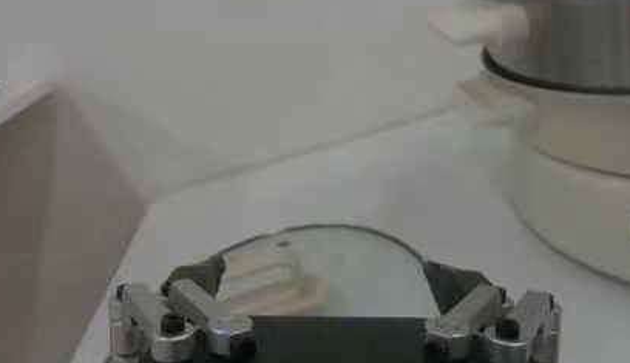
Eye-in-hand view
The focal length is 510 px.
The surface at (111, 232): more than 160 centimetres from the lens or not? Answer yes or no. No.
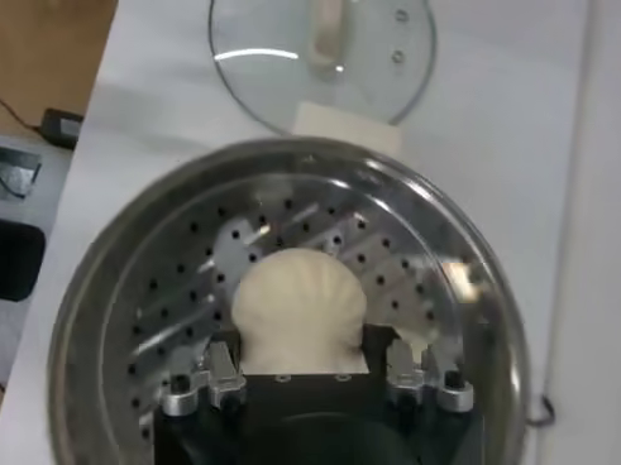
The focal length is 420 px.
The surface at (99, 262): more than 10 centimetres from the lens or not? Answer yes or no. Yes.
